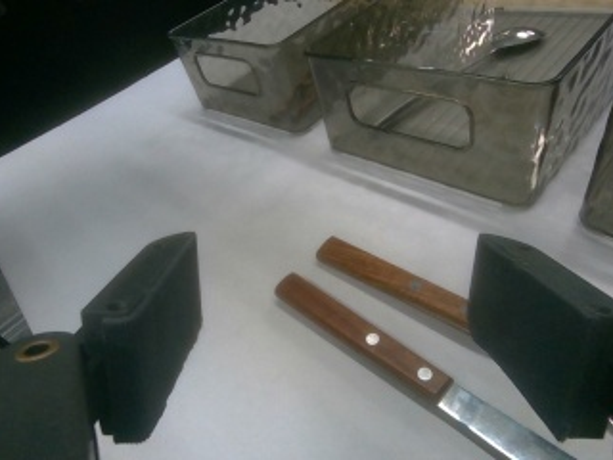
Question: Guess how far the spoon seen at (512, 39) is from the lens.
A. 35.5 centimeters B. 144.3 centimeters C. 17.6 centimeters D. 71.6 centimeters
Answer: A. 35.5 centimeters

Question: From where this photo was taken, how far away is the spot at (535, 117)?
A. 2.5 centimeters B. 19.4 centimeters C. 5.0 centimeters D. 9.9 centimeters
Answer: B. 19.4 centimeters

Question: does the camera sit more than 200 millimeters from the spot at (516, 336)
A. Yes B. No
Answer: B. No

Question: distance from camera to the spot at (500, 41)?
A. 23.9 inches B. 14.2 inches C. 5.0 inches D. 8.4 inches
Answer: B. 14.2 inches

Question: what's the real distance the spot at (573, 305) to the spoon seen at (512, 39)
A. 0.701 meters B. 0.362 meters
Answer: B. 0.362 meters

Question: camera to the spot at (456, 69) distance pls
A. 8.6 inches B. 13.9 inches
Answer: B. 13.9 inches

